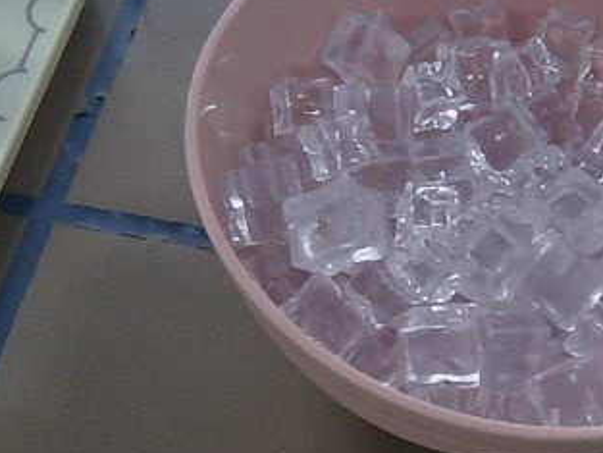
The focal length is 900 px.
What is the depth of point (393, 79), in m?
0.320
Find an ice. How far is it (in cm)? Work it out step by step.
Pixel: (367, 49)
Edges: (324, 48), (409, 48)
Apparent size = 409 - 324 = 85 px
True size ~ 3.1 cm
Distance from the camera = focal length * true size / apparent size = 900 * 3.1 / 85 = 32.8 cm
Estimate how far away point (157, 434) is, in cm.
30.9
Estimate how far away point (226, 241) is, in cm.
24.0
